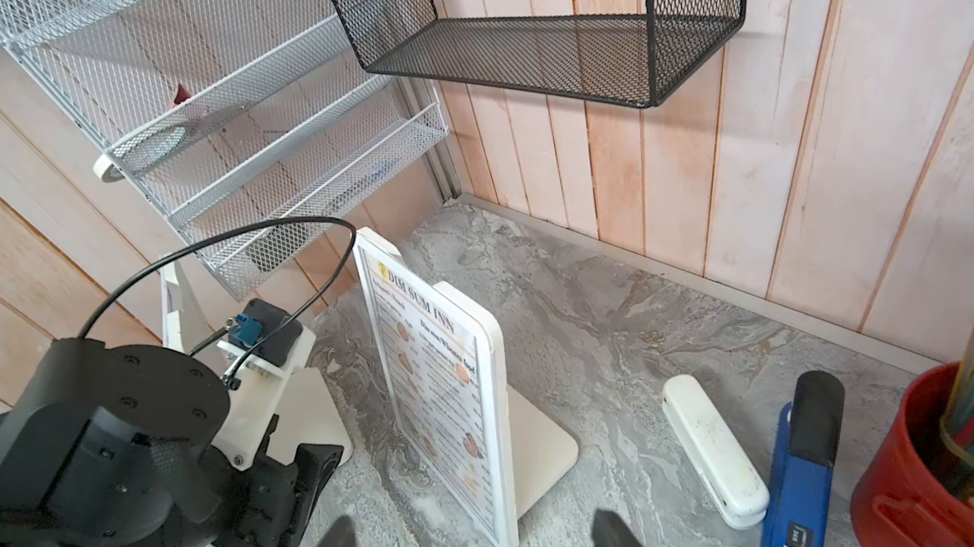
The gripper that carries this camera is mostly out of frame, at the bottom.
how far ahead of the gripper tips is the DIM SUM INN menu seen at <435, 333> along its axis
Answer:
188 millimetres
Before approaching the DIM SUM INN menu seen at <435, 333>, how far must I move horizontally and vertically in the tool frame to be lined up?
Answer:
31 millimetres left and 72 millimetres down
